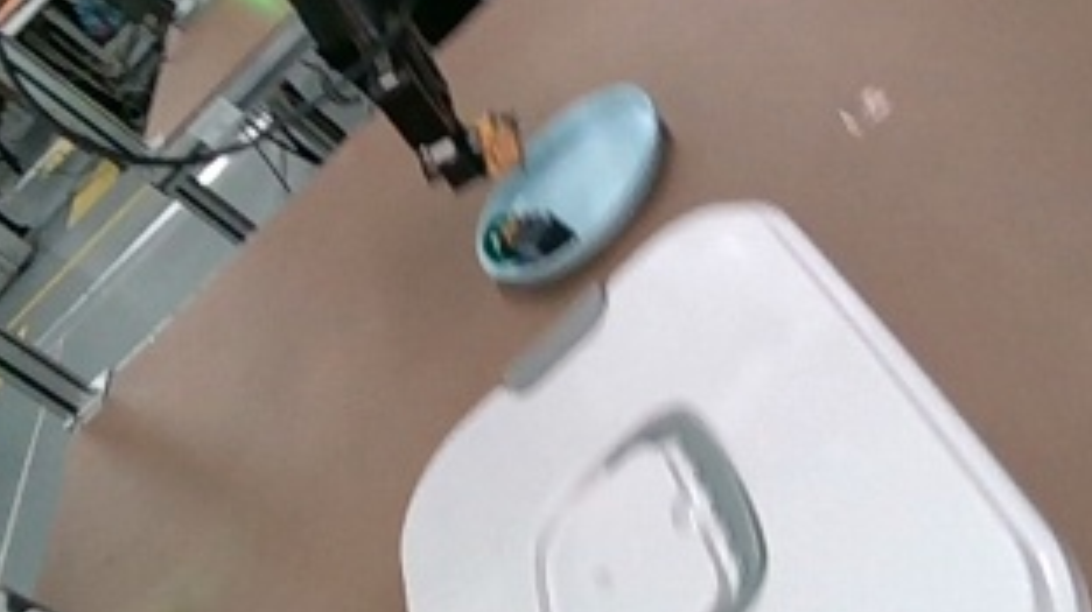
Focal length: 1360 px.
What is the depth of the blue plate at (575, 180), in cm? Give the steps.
Real size: about 18.4 cm
Opposite edges: (505, 285), (643, 91)
Size in the image = sqrt((643 - 505)^2 + (285 - 91)^2) = 238 px
Distance from the camera = focal length * real size / size in the image = 1360 * 18.4 / 238 = 105.1 cm
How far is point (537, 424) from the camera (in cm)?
58.8
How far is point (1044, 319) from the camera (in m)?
0.65
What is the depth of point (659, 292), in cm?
58.5
